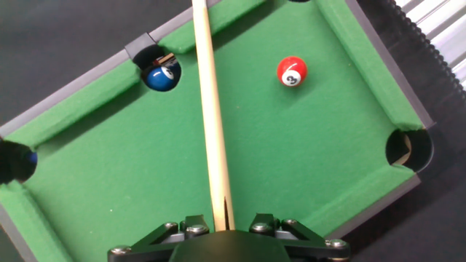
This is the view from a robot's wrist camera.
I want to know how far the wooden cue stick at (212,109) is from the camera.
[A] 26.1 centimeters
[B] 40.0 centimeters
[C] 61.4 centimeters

A

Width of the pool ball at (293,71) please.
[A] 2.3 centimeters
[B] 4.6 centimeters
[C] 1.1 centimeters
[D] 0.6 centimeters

A

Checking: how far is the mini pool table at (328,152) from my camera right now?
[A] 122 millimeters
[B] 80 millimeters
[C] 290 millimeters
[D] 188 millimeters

C

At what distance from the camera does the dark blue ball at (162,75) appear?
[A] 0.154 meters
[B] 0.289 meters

B

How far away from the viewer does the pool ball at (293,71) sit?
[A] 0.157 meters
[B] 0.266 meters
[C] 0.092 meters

B

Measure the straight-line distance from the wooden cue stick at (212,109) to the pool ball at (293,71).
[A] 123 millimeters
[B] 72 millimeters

B

